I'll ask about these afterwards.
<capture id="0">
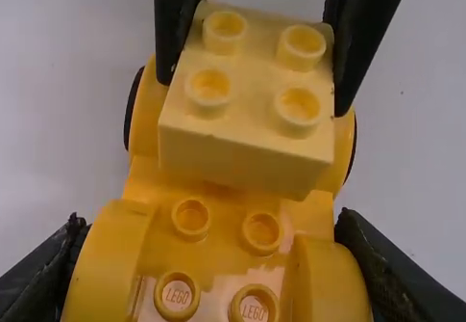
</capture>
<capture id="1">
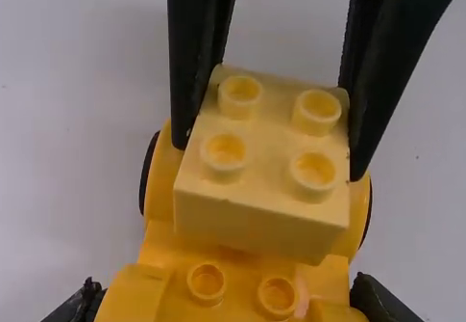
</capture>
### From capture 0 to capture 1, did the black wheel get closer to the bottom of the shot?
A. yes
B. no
A

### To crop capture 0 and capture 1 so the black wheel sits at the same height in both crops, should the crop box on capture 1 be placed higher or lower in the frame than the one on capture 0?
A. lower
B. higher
A

